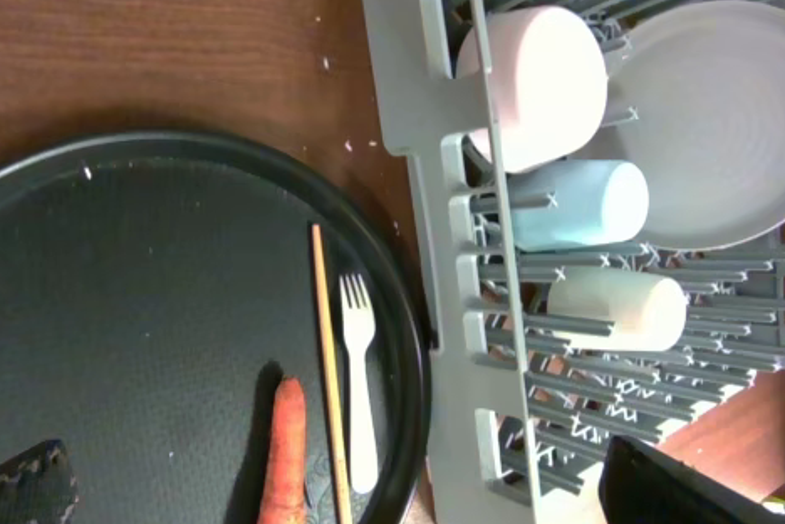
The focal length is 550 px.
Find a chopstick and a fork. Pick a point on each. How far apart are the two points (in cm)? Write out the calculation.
Chopstick: pixel (316, 230), depth ≈ 37.8 cm
Fork: pixel (358, 308), depth ≈ 39.1 cm
Offset in the image plane ≈ 6.2 cm
Depth offset = 39.1 - 37.8 = 1.3 cm
Straight-line distance = √(offset in the image plane² + depth offset²) = √(6.2² + 1.3²) = 6.3 cm
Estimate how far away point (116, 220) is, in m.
0.316
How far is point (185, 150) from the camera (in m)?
0.325
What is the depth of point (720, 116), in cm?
41.6
